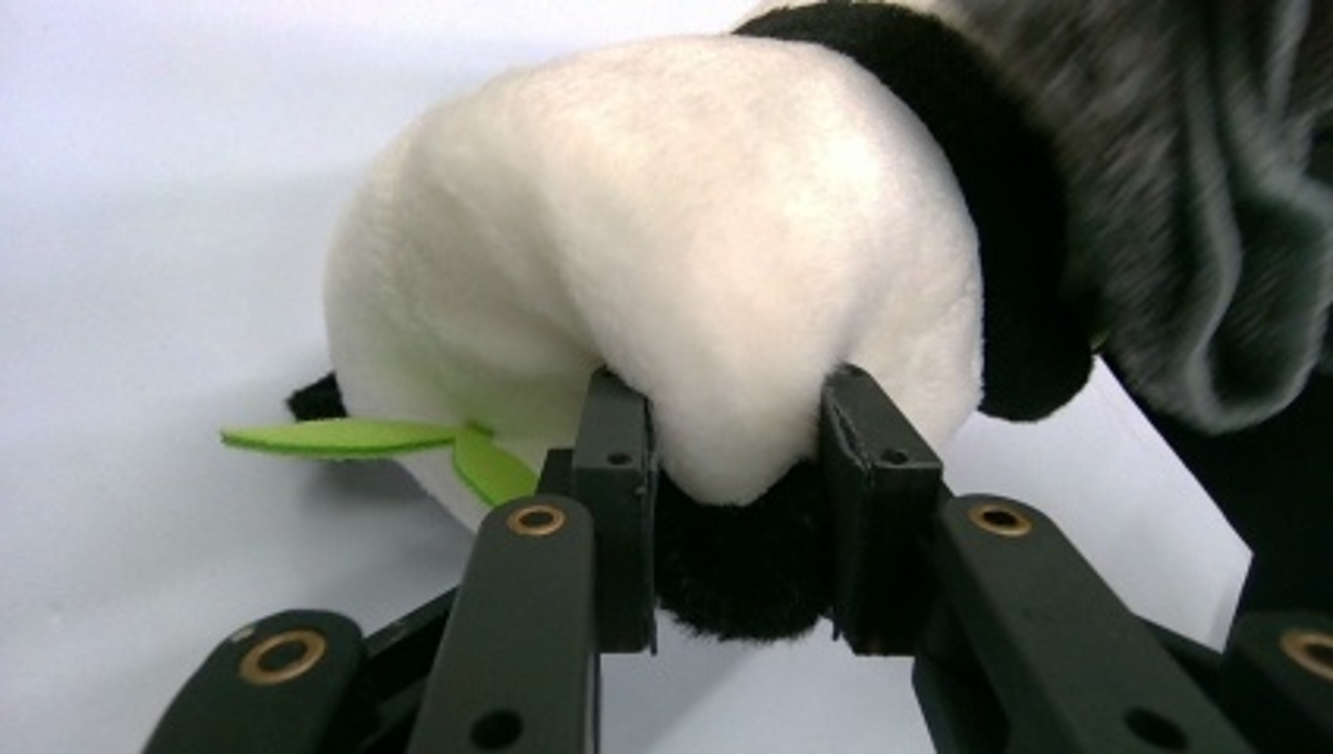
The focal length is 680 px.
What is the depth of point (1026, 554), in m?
0.063
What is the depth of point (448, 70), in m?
0.258
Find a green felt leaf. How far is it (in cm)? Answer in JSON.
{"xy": [344, 444], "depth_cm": 10.7}
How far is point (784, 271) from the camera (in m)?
0.108
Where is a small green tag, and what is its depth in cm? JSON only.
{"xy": [498, 475], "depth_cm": 11.8}
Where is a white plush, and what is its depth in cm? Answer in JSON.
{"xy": [668, 212], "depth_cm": 10.3}
